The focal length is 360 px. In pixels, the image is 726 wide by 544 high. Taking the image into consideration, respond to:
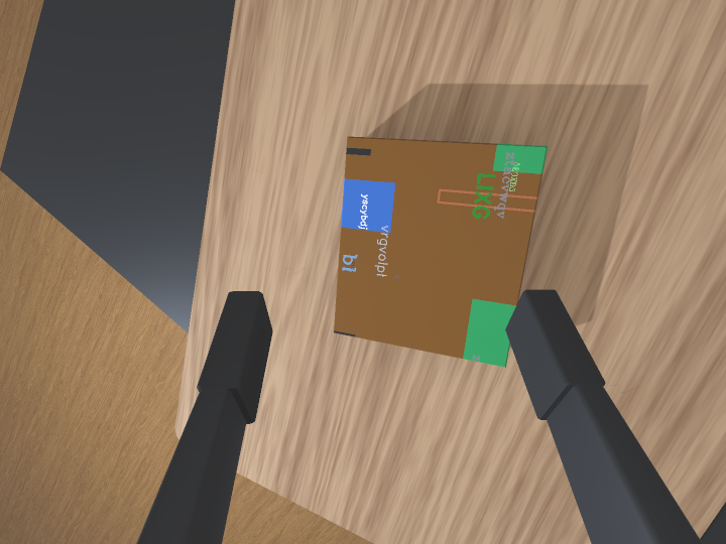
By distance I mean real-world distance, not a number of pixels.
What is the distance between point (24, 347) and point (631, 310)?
75.74 inches

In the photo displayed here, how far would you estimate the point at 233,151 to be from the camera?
26.9cm

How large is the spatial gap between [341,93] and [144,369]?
1332 millimetres

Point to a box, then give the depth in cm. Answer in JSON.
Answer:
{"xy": [436, 243], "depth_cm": 21.3}

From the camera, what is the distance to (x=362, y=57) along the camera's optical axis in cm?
23.0

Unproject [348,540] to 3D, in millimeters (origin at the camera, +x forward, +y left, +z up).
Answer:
(1139, 46, -840)

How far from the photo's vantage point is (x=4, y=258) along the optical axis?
135.1 centimetres

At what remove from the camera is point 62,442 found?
1.469 metres

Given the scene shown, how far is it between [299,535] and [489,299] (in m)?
1.329

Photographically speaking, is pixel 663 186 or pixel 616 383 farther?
pixel 616 383

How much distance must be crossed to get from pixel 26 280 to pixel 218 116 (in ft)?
5.131

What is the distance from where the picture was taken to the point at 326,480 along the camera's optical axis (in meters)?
0.303

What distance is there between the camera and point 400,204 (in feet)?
0.702

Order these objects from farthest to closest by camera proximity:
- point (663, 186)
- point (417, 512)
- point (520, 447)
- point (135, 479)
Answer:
point (135, 479)
point (417, 512)
point (520, 447)
point (663, 186)

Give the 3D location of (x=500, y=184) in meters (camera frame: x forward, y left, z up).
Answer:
(0.197, -0.074, 0.047)

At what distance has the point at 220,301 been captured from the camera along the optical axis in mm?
299

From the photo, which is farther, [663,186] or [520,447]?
[520,447]

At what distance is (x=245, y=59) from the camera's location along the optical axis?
0.252 meters
